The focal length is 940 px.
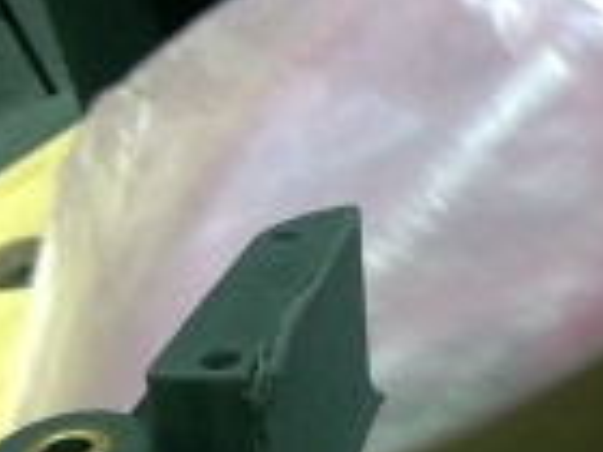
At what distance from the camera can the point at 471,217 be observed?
0.179 metres

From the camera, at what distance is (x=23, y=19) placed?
8.358 ft

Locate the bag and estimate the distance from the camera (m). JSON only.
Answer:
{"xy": [523, 161], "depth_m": 0.180}

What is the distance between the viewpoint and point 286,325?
0.083m

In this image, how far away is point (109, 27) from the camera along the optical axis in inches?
65.27

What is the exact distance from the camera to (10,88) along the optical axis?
234.2 centimetres

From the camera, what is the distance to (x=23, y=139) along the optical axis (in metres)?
2.125

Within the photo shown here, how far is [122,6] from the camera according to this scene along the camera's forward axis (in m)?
1.647
